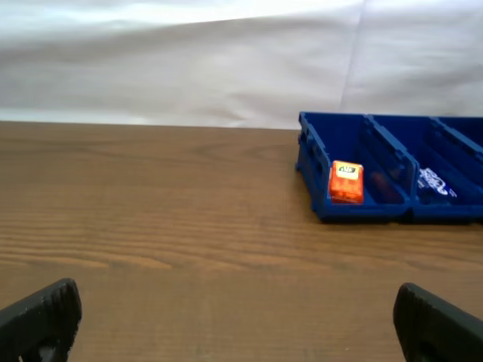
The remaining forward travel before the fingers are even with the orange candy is 294 mm.
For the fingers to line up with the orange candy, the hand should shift 120 mm right.
